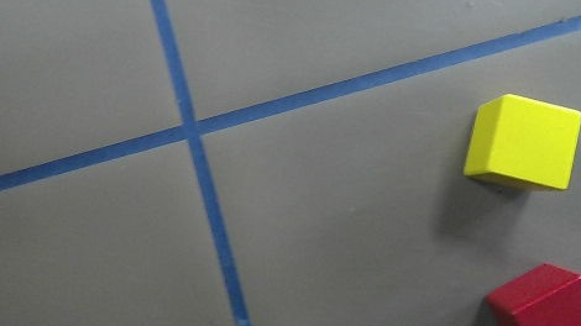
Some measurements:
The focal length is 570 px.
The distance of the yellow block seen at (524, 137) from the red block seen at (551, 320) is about 10.8 cm.
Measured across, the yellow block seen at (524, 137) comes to 6.2 cm.
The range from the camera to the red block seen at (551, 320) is 33.6 cm.
